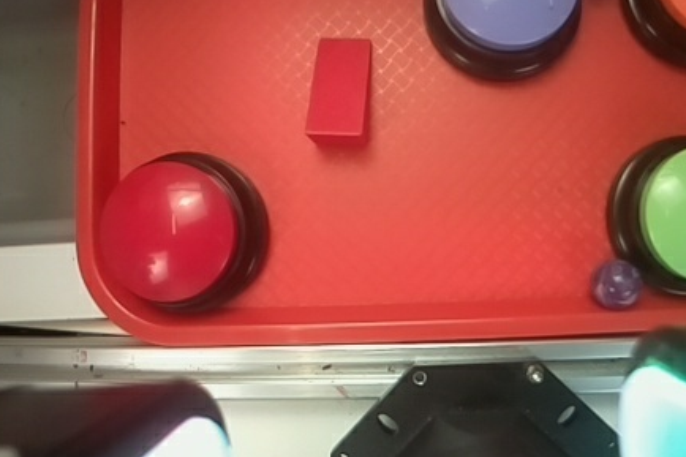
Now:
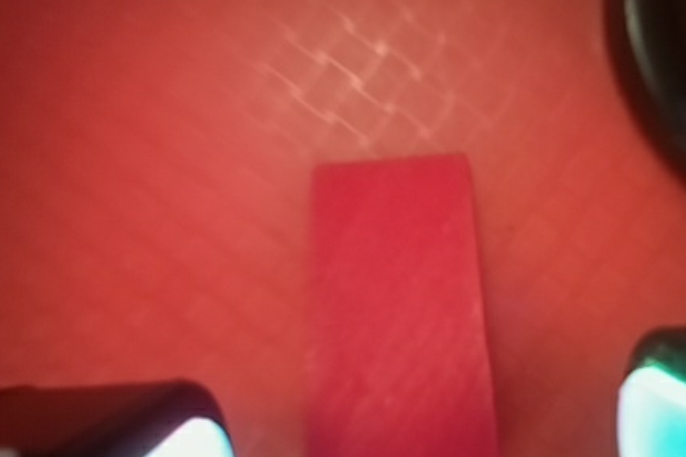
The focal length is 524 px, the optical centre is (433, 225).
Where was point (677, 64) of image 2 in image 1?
[435, 17]
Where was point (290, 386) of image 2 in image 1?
[300, 112]
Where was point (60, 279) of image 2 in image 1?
[223, 67]
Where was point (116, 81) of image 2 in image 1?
[254, 4]
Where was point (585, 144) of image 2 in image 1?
[411, 45]
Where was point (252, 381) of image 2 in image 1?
[287, 109]
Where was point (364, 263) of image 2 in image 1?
[331, 65]
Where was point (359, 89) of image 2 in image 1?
[338, 17]
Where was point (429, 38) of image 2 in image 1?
[364, 4]
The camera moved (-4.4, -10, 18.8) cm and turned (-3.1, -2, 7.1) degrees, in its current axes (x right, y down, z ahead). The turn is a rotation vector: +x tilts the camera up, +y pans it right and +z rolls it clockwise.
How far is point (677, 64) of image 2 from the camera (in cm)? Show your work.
Same point in image 1: (435, 17)
Lens distortion: small
Without the rotation = (435, 17) rotated by (3.1, 2, -7.1) degrees = (425, -16)
Disparity in x = 425 - 677 = -252 px
Pixels from centre = 425 - 433 = -8 px
Depth = (focal length · move right - pixels from centre · move ahead) / disparity = (524 · (-4.4) - (-8) · 18.8) / (-252) = (-2305.6 - (-150.4)) / (-252) = -2155.2 / (-252) = 8.6 cm
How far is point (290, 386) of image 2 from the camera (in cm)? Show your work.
Same point in image 1: (300, 112)
Lens distortion: small
Without the rotation = (300, 112) rotated by (3.1, 2, -7.1) degrees = (303, 99)
Disparity in y = 99 - 386 = -287 px
Pixels from centre = 99 - 225 = -126 px
Depth = (focal length · move down - pixels from centre · move ahead) / disparity = (524 · (-10) - (-126) · 18.8) / (-287) = (-5240 - (-2368.8)) / (-287) = -2871.2 / (-287) = 10.0 cm
